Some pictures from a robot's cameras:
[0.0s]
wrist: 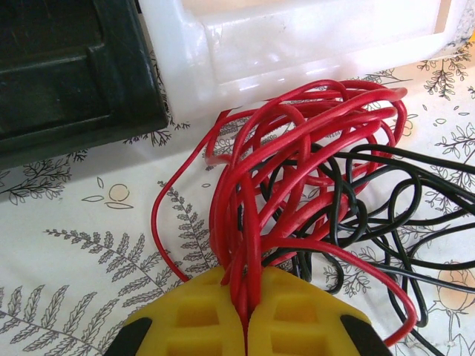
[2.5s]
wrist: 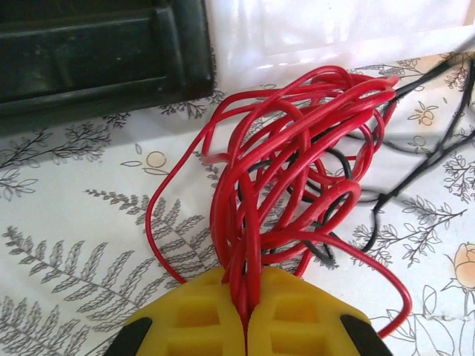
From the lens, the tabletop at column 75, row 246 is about 102 mm away.
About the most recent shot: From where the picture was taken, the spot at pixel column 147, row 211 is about 108 mm away.
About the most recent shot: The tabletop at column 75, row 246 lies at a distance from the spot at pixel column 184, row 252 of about 38 mm.
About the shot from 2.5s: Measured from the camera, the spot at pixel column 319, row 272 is 109 mm away.
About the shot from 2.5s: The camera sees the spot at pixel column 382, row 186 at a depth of 125 mm.
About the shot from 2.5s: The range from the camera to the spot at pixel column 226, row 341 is 56 mm.
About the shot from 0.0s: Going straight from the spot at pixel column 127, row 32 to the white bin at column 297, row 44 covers 52 mm.
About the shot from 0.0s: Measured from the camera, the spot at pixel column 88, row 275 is 101 mm away.
